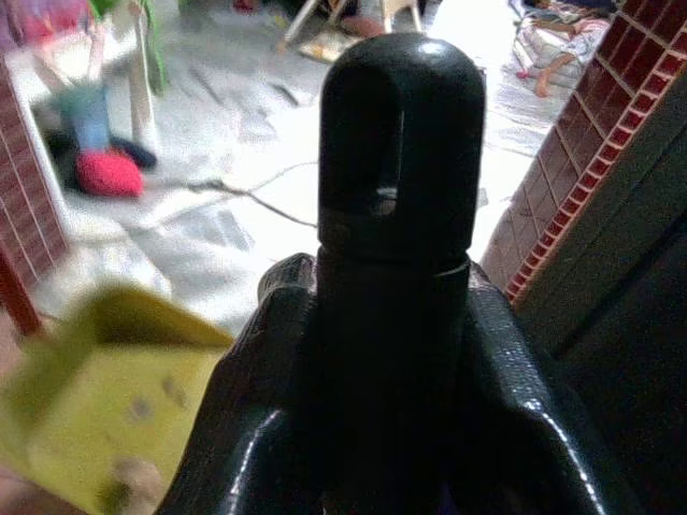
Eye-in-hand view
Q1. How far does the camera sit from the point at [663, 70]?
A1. 43.7 centimeters

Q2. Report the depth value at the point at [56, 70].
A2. 90.7 centimeters

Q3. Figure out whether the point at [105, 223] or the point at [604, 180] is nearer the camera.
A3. the point at [604, 180]

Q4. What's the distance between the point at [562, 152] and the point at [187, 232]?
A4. 90.4 centimeters

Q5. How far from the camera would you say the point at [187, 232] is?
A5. 115.0 centimeters

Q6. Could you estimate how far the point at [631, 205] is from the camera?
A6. 52.6 centimeters

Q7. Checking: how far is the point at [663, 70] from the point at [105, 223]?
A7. 116.4 centimeters

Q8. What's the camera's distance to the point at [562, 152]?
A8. 60.2 centimeters

